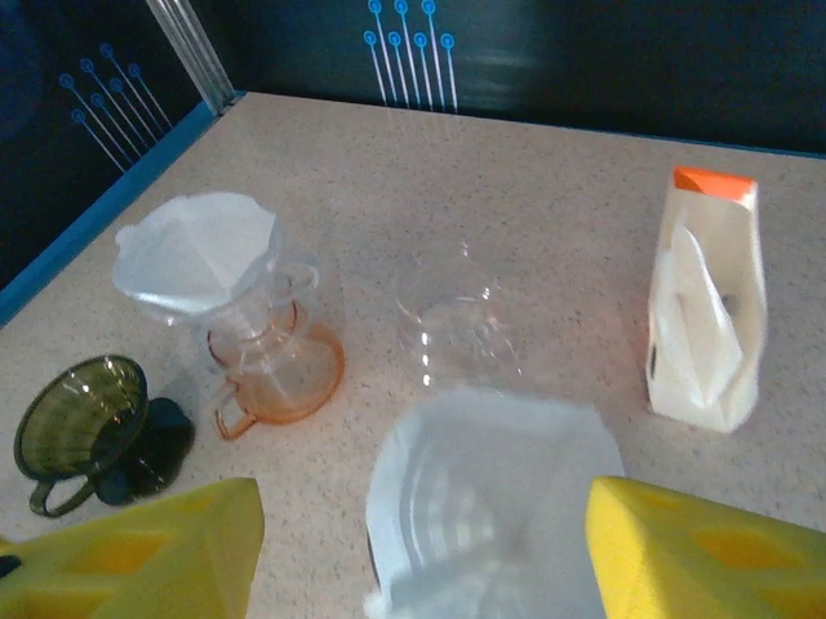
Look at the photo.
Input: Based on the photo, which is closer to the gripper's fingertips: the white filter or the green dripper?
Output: the white filter
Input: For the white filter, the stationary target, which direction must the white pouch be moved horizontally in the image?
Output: left
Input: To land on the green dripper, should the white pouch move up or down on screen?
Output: down
